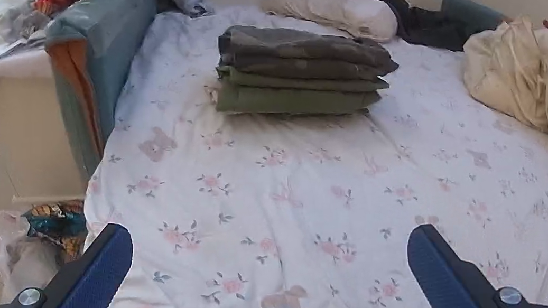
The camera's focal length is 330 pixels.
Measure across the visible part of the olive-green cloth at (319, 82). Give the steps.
Real span: about 30.9 cm
Endpoints: (218, 74), (386, 88)
Span in pixels = sqrt((386 - 218)^2 + (88 - 74)^2) = 169 px
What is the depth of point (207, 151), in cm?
49.4
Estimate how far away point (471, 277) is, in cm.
7.2
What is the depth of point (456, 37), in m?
1.137
